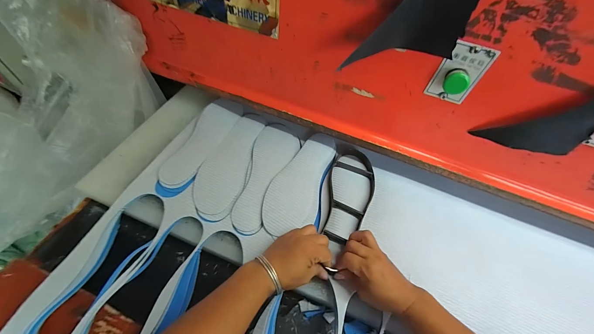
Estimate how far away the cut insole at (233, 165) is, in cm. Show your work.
Endpoints: (245, 115), (210, 215)
True size ≈ 23.1 cm
Size in the image = sqrt((245 - 210)^2 + (215 - 115)^2) = 106 px
Focal length ≈ 250 px
Distance = focal length * true size / size in the image = 250 * 23.1 / 106 = 54.5 cm
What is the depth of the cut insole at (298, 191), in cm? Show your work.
Endpoints: (311, 136), (285, 233)
True size ≈ 21.0 cm
Size in the image = sqrt((311 - 285)^2 + (233 - 136)^2) = 100 px
Distance = focal length * true size / size in the image = 250 * 21.0 / 100 = 52.5 cm
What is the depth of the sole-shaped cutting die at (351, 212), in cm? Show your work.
Endpoints: (352, 148), (336, 273)
True size ≈ 25.0 cm
Size in the image = sqrt((352 - 336)^2 + (273 - 148)^2) = 126 px
Distance = focal length * true size / size in the image = 250 * 25.0 / 126 = 49.6 cm
